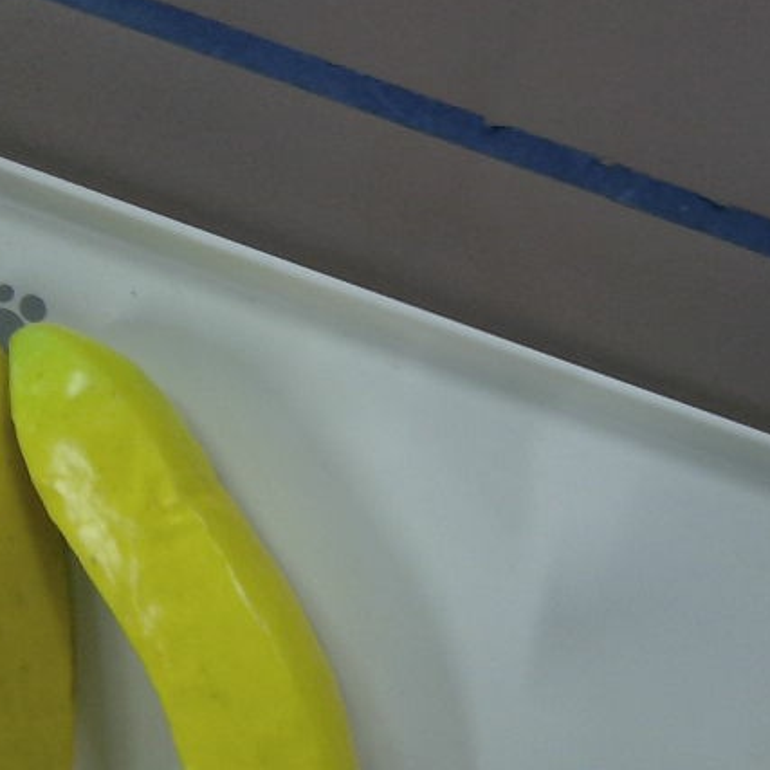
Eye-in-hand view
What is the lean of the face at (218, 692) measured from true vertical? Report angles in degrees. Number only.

89

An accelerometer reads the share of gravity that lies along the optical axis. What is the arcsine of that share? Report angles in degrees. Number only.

86

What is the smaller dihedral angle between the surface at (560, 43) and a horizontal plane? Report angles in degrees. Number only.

0

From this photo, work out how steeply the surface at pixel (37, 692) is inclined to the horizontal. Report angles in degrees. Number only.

67

